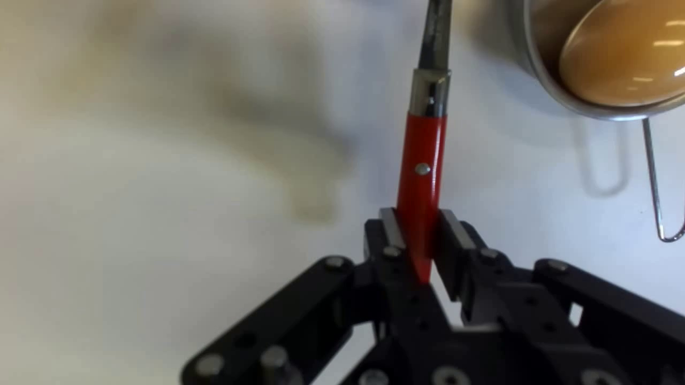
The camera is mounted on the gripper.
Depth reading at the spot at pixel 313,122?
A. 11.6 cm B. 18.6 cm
B.
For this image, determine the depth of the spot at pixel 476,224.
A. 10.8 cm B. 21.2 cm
B.
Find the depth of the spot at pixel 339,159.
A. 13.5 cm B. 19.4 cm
B.
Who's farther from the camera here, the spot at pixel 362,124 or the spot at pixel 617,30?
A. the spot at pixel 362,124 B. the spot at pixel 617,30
A.
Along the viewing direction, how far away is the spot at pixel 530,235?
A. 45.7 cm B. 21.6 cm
B.
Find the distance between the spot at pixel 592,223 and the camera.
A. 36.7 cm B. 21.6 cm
B.
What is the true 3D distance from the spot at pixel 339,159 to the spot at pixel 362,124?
2.0 cm.
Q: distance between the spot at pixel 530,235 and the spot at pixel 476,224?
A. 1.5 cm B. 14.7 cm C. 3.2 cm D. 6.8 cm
C.
